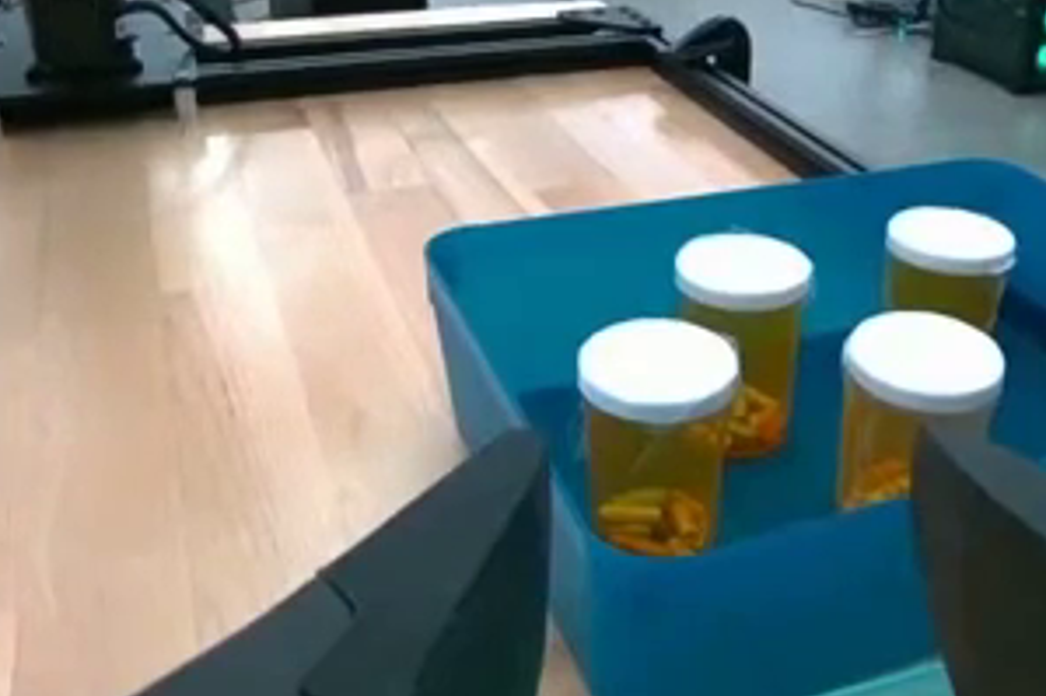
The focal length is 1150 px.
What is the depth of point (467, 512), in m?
0.084
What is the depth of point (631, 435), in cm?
31.5
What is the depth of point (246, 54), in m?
0.745
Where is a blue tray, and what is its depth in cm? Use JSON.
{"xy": [813, 599], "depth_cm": 28.1}
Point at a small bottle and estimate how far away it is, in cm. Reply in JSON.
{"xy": [743, 274], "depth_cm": 37.3}
